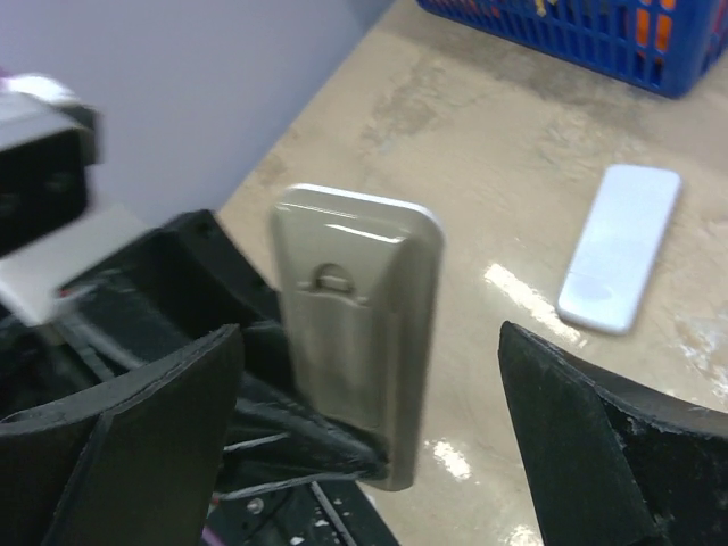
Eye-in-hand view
Q1. Which is the far one, the surface at 640,120 or the surface at 519,378?
A1. the surface at 640,120

Q2. So how far away from us is the surface at 598,138 in this picture?
A2. 38.5 cm

Q3. distance camera the surface at 527,122
A3. 42.3 cm

Q4. Depth of the surface at 334,357 from the viewer?
A4. 13.4 cm

Q5. Tell me how far into the scene the surface at 308,511 sits, measured from the camera.
A5. 39.0 cm

Q6. please estimate depth for the surface at 497,259
A6. 39.1 cm

